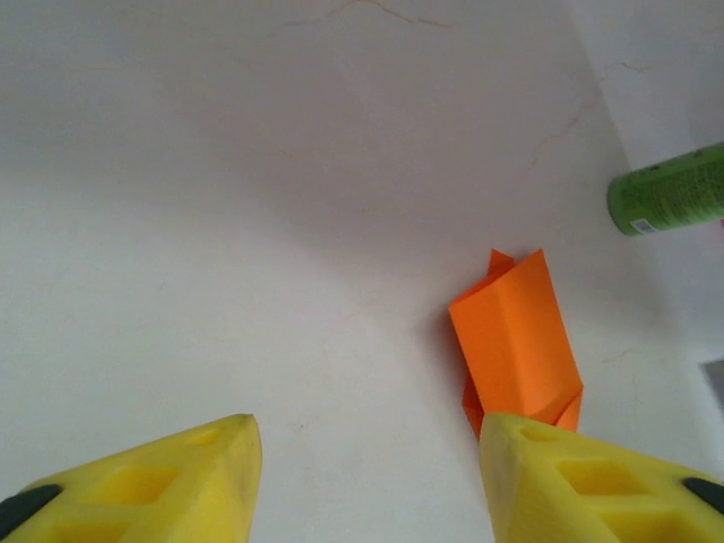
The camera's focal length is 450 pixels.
Query: Which is nearer to the fingertips of the gripper, the can or the layered orange paper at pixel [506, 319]?
Result: The layered orange paper
